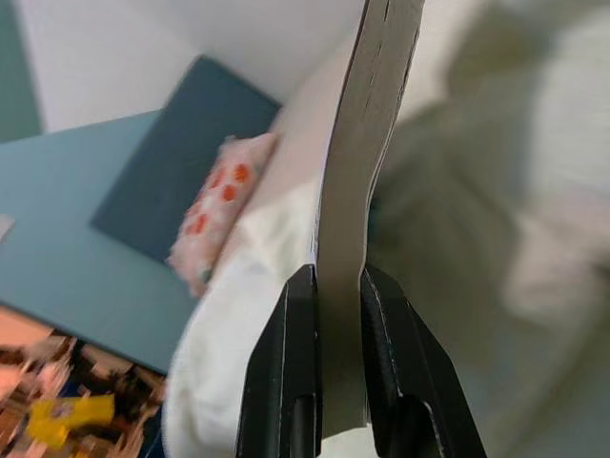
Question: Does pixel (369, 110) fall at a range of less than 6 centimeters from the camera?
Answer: no

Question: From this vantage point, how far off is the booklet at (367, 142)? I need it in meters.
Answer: 0.095 meters from the camera.

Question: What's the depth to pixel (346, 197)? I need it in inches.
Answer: Looks like 3.6 inches.

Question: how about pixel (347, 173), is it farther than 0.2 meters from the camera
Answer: no

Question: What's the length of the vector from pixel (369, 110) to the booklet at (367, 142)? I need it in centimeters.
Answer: Roughly 0.8 centimeters in a straight line.

